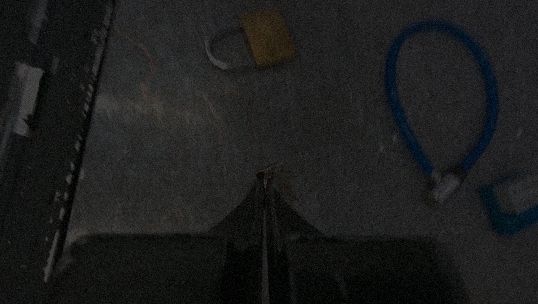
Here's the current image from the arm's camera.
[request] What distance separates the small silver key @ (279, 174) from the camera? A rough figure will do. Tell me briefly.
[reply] Looks like 15 cm.
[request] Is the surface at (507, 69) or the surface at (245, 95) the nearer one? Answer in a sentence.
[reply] Pretty sure it's the surface at (245, 95).
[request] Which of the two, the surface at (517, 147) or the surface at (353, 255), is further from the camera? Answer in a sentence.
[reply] The surface at (517, 147) is further away.
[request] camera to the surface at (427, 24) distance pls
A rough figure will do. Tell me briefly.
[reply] About 38 cm from the camera.
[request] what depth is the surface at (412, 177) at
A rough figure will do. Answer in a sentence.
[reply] I'd say 34 cm.
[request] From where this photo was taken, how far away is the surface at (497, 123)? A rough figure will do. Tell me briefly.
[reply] Around 39 cm.
